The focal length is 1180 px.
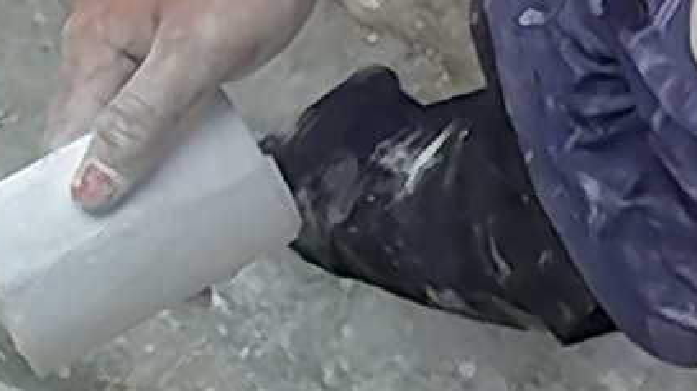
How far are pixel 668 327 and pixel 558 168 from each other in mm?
89

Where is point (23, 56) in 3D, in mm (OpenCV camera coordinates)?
(-436, -186, 1552)

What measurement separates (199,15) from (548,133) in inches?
10.14

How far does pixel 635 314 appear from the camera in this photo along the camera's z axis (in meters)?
0.551

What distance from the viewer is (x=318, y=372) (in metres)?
1.471

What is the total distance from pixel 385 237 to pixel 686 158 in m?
0.376

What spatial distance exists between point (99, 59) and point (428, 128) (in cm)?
44.3

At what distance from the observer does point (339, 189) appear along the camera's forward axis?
863mm

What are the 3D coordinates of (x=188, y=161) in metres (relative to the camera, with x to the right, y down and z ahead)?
(-0.053, -0.011, 0.389)

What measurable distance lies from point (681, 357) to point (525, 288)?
0.104m

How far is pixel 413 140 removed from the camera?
0.815 metres

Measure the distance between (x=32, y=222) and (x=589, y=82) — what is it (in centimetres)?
27.1

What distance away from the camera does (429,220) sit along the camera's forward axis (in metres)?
0.754

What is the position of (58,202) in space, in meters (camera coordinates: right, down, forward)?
(-0.095, 0.002, 0.381)

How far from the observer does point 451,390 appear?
1.473 meters

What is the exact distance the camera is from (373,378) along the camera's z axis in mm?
1478

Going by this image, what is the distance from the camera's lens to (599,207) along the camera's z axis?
54.1cm

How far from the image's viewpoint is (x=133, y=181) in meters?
0.379
